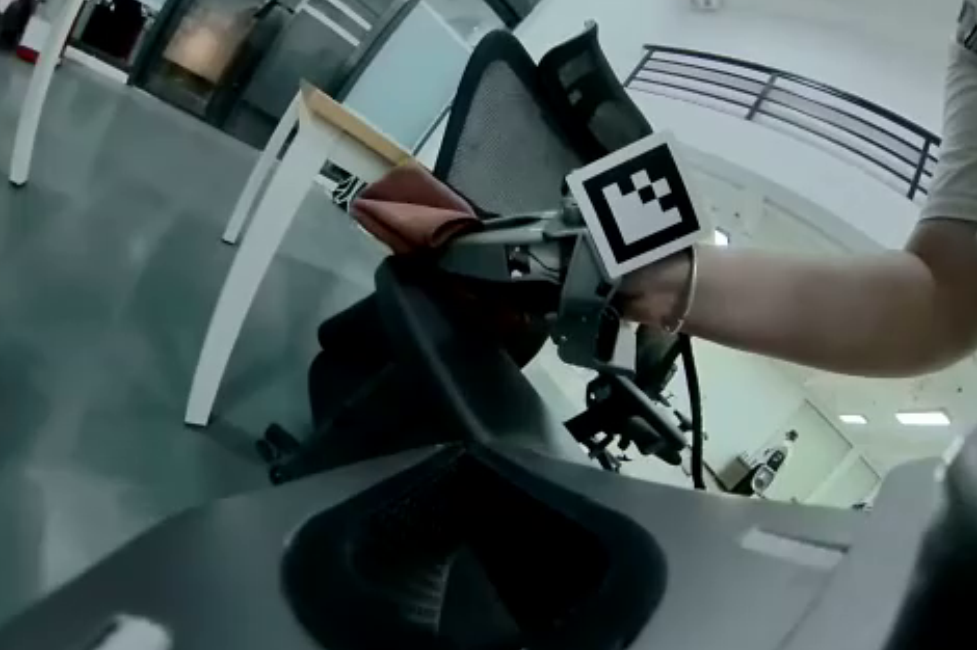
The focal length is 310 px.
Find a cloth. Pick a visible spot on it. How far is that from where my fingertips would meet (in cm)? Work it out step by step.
Where the fingertips would meet: pixel (485, 437), depth ≈ 11.0 cm
Cloth: pixel (408, 208), depth ≈ 24.7 cm
Forward = object depth − fingertip depth = 24.7 − 11.0 = 13.7 cm
Right of the fingertips ≈ -5.3 cm
Down from the fingertips ≈ -12.1 cm
Straight-line distance = √(forward² + right² + down²) = √(13.7² + (-5.3)² + (-12.1)²) = 19.0 cm
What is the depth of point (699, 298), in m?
0.168
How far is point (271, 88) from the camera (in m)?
2.074
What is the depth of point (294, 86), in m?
2.150
